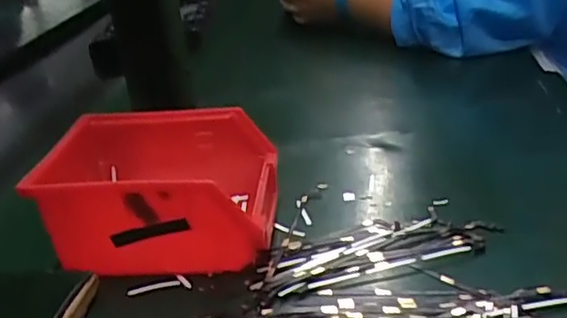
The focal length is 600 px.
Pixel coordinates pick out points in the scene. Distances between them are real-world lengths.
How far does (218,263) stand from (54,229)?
0.102 meters

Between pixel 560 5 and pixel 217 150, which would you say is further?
pixel 560 5

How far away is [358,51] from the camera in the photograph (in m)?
0.817

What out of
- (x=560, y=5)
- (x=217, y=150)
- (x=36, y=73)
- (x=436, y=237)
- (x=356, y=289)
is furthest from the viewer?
(x=36, y=73)

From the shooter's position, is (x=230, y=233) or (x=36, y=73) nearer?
(x=230, y=233)

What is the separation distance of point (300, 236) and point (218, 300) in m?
0.079

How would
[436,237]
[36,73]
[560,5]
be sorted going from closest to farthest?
[436,237] → [560,5] → [36,73]

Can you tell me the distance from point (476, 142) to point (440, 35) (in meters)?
0.177

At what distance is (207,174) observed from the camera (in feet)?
1.453

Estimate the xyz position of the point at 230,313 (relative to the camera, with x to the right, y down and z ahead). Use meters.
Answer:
(-0.030, 0.088, 0.342)

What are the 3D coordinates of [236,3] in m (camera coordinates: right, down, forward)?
(-0.084, -0.276, 1.068)

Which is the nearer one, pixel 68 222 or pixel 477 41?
pixel 68 222

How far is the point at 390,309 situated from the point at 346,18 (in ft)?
1.915

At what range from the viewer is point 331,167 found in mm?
483

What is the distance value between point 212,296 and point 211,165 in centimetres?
11.0

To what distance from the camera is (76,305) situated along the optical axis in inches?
13.54

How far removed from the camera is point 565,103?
56.5cm

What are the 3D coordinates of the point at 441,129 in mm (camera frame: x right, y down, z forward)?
(159, -30, 606)

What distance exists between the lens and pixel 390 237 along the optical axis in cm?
39.3

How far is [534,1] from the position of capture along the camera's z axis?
0.643 meters

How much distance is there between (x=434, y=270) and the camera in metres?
0.362

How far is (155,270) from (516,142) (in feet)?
1.189

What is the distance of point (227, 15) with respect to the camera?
1.107 meters
